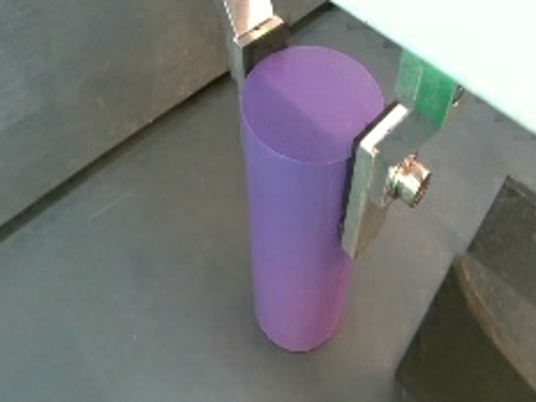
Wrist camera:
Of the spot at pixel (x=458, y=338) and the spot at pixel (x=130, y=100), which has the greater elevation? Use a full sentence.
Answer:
Of the spot at pixel (x=458, y=338) and the spot at pixel (x=130, y=100), the spot at pixel (x=458, y=338) is higher.
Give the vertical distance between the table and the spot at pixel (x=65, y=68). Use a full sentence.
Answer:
Relative to the table, the height of the spot at pixel (x=65, y=68) is 1.6 inches.
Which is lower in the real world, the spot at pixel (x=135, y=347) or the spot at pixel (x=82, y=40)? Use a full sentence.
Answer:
Of the spot at pixel (x=135, y=347) and the spot at pixel (x=82, y=40), the spot at pixel (x=135, y=347) is lower.
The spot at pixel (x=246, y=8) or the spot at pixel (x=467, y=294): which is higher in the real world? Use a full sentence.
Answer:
Of the spot at pixel (x=246, y=8) and the spot at pixel (x=467, y=294), the spot at pixel (x=246, y=8) is higher.
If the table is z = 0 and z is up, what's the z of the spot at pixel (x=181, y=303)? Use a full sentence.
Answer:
Relative to the table, the height of the spot at pixel (x=181, y=303) is 0.0 inches.
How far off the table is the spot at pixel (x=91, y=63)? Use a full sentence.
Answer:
Measured up from the table, the spot at pixel (x=91, y=63) is at 1.5 inches.
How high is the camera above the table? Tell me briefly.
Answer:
The lens's height over the table is 7.0 inches.
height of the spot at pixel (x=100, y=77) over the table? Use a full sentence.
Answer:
Relative to the table, the height of the spot at pixel (x=100, y=77) is 1.3 inches.
